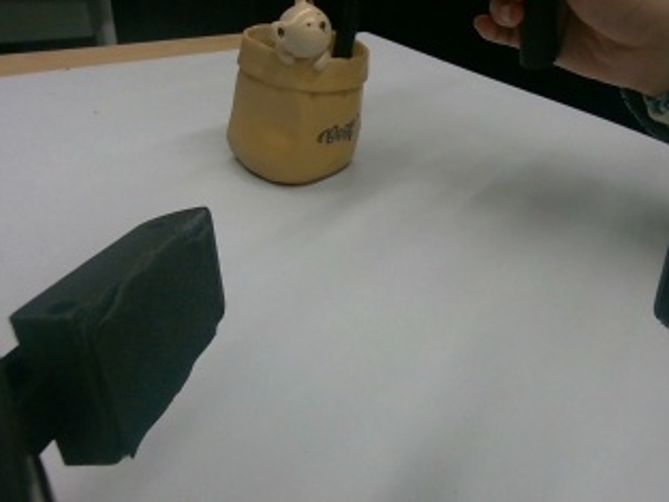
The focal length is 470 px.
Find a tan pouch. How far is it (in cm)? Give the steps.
Pixel: (298, 101)
Edges: (234, 98), (359, 118)
Size in the image = sqrt((359 - 234)**2 + (118 - 98)**2) = 127 px
Real size ~ 7.5 cm
Depth = focal length * real size / size in the image = 470 * 7.5 / 127 = 27.8 cm
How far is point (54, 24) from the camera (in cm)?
148.7
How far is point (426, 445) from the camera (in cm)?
17.0
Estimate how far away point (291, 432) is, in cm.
16.3
